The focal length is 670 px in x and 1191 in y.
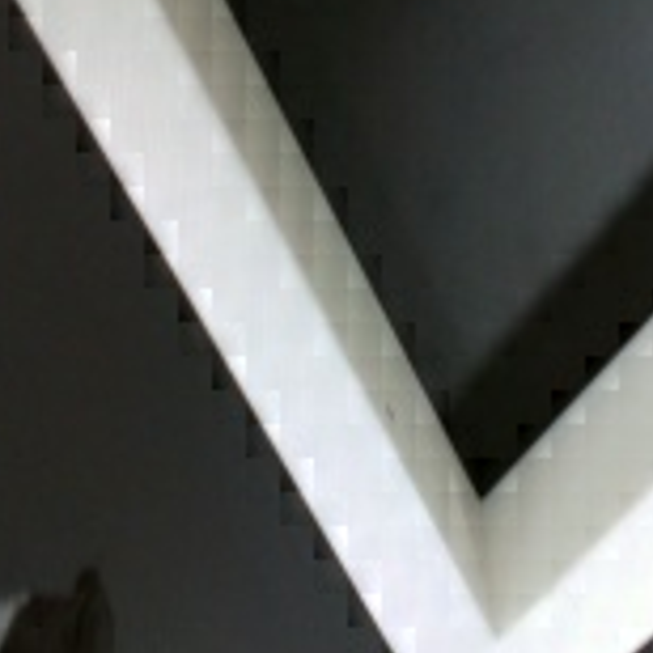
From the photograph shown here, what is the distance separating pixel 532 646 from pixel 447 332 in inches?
1.80

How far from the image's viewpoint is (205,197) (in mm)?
132

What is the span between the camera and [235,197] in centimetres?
13.1

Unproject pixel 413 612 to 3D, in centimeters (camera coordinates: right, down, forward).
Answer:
(2.0, 3.7, 15.5)

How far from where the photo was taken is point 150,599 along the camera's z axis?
7.85 inches

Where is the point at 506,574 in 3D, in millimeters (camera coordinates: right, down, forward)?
(43, 34, 161)

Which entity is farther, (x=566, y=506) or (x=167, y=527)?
(x=167, y=527)

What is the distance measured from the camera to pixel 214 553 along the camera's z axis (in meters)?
0.19

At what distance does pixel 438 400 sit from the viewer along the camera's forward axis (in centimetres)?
17.3

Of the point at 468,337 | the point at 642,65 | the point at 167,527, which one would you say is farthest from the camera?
the point at 167,527

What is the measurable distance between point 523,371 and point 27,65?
0.13 meters

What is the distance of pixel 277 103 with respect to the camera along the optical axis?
156 millimetres

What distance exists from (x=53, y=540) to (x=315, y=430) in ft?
0.31

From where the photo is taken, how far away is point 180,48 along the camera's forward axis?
0.410ft

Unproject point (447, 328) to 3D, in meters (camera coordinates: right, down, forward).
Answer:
(0.030, 0.000, 0.167)

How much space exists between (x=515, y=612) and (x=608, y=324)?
1.82 inches

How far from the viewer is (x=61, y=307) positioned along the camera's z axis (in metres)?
0.18

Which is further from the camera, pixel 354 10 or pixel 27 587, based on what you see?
pixel 27 587

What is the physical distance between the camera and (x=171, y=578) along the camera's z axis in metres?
0.20

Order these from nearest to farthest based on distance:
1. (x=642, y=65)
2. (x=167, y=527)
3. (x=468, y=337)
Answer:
(x=642, y=65)
(x=468, y=337)
(x=167, y=527)

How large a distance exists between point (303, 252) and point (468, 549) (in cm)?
5.9

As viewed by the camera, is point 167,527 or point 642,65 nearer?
point 642,65
